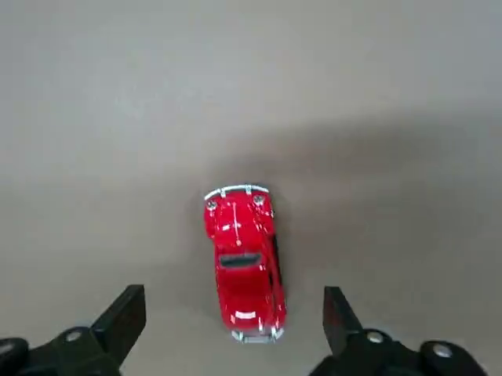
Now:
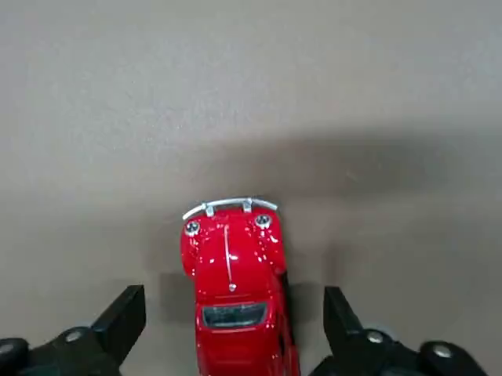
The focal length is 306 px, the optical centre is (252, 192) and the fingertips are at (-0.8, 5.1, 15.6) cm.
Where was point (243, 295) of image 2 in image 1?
[245, 249]
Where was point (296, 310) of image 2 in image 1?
[285, 258]
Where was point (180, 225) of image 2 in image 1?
[202, 203]
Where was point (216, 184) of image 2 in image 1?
[229, 166]
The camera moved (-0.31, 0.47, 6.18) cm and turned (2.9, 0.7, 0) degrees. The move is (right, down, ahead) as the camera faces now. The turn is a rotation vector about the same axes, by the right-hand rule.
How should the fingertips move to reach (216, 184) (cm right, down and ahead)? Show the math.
Match in image 1: (229, 166)
Lens distortion: small
With the camera's turn undone = (229, 166) rotated by (-2.9, -0.7, 0) degrees = (225, 182)
Parallax in x = 225 - 216 = 9 px, too small to triangulate
Estimated depth ≈ 14.6 cm
Right of the camera = (x - centre x) × depth / focal length = (216 - 252) × 14.6 / 306 = -1.7 cm
Down from the camera = (y - centre y) × depth / focal length = (184 - 192) × 14.6 / 306 = -0.4 cm
From the fingertips = (right, down, depth) - fingertips = (-1.7, -0.4, 14.6) - (-0.8, 5.1, 15.6) = (-0.9, -5.5, -1.0) cm
Between the fingers? no
